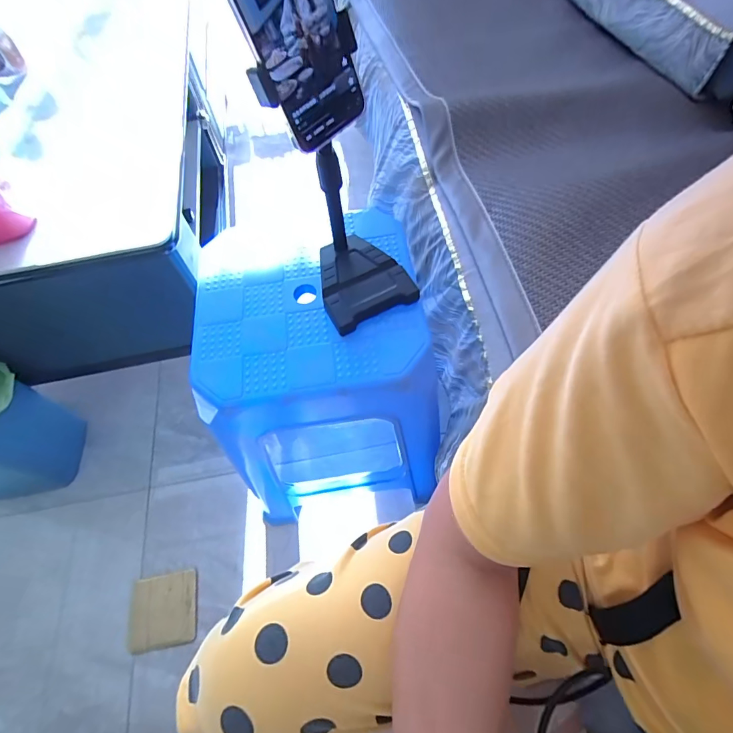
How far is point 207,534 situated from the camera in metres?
0.822

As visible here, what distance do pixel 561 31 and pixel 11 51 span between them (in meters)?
1.072

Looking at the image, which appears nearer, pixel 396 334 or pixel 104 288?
pixel 396 334

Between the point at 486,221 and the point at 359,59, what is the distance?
635mm

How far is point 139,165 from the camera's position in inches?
52.95

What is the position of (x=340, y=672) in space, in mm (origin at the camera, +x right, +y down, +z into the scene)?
(-18, 212, 288)

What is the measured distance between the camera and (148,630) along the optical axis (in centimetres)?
74.3

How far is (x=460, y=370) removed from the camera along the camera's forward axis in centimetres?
57.2

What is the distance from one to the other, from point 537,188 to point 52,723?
115.0 cm

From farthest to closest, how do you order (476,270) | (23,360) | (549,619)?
(23,360)
(476,270)
(549,619)

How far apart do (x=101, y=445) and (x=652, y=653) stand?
113.8cm

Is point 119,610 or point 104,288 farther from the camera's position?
point 119,610

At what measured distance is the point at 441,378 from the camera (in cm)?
64.9

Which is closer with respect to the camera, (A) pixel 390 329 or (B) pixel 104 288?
(A) pixel 390 329

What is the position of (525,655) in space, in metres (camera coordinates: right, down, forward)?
(0.127, 0.230, 0.330)

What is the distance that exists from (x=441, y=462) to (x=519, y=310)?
9.28 inches

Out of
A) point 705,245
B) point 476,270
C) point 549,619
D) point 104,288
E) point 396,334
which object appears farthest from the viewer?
point 104,288

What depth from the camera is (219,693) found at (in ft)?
0.927

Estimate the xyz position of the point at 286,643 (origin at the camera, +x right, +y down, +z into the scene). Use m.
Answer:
(-0.056, 0.197, 0.294)

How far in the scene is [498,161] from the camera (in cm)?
63.0

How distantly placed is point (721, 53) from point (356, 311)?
0.696m

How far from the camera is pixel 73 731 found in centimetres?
69.1

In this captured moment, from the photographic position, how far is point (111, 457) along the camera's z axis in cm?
97.8
